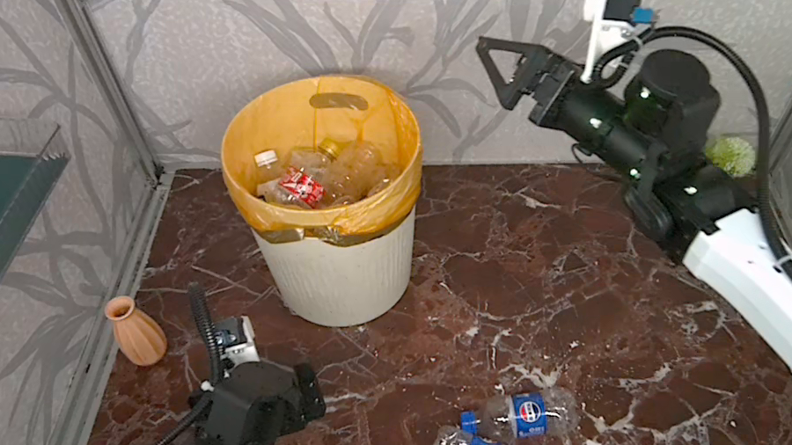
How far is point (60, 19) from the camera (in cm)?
98.0
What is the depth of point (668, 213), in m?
0.56
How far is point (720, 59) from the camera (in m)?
0.62
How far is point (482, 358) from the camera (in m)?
0.98
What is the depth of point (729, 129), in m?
1.22
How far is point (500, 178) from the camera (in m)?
1.22
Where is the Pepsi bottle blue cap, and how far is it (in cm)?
(518, 415), 86.2 cm
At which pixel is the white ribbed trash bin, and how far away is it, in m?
(338, 284), 0.905 m
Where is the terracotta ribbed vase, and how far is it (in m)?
(135, 335), 0.906 m
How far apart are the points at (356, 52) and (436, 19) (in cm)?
14.7
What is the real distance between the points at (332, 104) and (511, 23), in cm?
32.4
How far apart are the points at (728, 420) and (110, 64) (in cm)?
110.2
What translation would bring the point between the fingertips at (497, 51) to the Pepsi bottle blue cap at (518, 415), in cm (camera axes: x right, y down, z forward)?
4.7, 43.5, 18.6
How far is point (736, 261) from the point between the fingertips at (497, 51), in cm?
31.7
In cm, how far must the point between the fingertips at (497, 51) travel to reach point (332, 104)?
36.2
